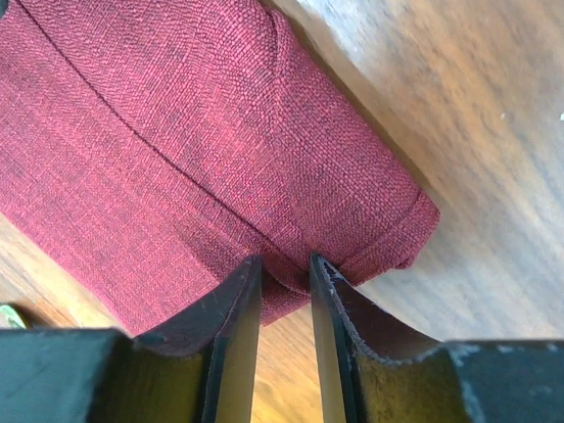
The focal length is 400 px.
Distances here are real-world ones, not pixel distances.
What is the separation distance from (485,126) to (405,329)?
2.51 inches

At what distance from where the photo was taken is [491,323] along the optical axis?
0.140m

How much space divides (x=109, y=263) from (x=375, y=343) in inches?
6.06

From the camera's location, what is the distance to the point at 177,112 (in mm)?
138

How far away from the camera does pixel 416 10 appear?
0.102 m

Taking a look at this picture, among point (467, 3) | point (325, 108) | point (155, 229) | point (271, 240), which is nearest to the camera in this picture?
point (467, 3)

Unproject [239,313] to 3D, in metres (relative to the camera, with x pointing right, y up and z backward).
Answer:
(-0.010, -0.023, -0.092)

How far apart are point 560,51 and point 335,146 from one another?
5.9 centimetres

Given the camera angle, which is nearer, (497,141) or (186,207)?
(497,141)

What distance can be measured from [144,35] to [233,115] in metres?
0.038

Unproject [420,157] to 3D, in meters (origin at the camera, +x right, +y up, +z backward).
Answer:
(0.042, 0.016, -0.120)

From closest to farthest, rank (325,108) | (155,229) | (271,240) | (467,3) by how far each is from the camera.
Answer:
(467,3) < (325,108) < (271,240) < (155,229)

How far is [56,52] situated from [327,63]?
0.097 metres

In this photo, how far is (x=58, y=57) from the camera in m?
0.143

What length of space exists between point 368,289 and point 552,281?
61 millimetres

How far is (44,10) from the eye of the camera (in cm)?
13.6

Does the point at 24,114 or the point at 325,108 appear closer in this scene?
the point at 325,108

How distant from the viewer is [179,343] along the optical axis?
0.231ft

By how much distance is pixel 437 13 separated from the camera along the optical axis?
100 mm

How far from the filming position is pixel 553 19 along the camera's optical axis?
92mm

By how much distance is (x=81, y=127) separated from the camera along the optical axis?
0.157 metres

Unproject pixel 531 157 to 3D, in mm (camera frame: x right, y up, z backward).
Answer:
(69, 15, -108)
